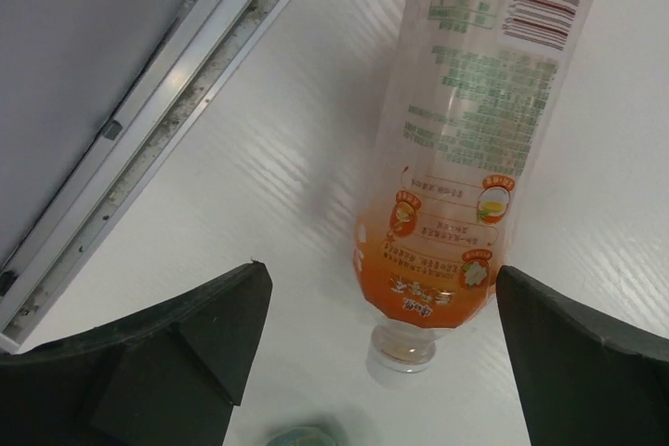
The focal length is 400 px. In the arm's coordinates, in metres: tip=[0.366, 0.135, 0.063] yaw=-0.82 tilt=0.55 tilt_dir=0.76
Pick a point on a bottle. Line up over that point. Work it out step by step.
Bottle: pixel (485, 50)
Spot straight below the gripper: (381, 266)
Gap right in the picture ~ 0.033 m
Gap up in the picture ~ 0.075 m
Picture right, in the arm's axes = (cos(yaw), sin(yaw)) = (cos(-0.82), sin(-0.82)) = (0.682, -0.731)
Picture up, in the arm's axes = (-sin(yaw), cos(yaw)) = (0.731, 0.682)
Move = gap right * picture right + gap up * picture up = 0.033 * (0.682, -0.731) + 0.075 * (0.731, 0.682) = (0.077, 0.027) m
New position = tip + move = (0.366, 0.135) + (0.077, 0.027) = (0.443, 0.162) m
Distance to move = sqrt(0.077**2 + 0.027**2) = 0.082 m
Lined up to begin with (within 0.02 m)? 0.082 >= 0.02, so no
